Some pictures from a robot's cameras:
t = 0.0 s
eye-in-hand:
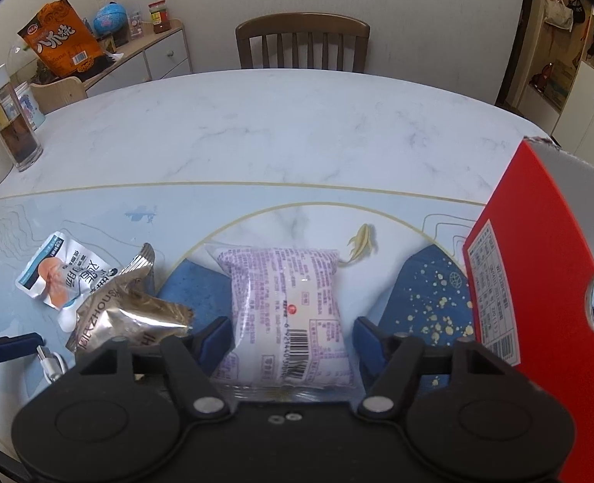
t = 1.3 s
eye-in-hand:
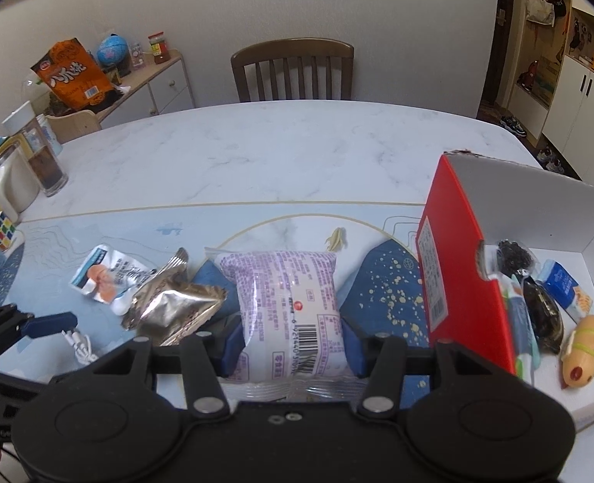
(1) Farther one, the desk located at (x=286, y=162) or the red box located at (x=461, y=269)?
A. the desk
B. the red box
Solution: A.
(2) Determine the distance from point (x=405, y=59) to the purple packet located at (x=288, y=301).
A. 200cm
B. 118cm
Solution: B.
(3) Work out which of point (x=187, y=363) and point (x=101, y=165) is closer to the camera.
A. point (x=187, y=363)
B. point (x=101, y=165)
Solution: A.
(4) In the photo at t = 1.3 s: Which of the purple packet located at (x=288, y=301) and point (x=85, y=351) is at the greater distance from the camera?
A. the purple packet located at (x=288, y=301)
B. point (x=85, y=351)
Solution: B.
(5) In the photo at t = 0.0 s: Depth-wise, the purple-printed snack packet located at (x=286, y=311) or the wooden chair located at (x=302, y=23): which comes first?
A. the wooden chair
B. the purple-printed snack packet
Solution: B.
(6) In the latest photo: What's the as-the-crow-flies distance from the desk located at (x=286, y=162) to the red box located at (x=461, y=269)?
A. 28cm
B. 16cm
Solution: A.
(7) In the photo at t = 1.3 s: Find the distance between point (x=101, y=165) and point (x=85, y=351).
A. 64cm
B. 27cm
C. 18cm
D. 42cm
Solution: D.
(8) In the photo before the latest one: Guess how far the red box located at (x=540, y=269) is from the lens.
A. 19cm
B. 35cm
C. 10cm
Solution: C.
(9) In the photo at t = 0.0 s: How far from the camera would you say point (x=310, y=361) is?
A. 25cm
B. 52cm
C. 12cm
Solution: C.
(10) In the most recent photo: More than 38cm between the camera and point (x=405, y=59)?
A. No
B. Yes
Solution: B.
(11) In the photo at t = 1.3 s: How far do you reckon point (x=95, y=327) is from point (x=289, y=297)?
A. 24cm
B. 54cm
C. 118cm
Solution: A.
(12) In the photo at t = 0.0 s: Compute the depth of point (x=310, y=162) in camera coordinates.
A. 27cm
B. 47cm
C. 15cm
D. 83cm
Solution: A.
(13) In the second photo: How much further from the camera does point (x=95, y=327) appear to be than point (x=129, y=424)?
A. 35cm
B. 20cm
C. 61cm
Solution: B.
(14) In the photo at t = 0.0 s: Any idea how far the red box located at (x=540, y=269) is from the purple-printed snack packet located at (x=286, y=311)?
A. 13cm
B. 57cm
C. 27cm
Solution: A.
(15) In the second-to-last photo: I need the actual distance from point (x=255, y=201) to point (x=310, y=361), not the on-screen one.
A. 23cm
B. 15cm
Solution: B.
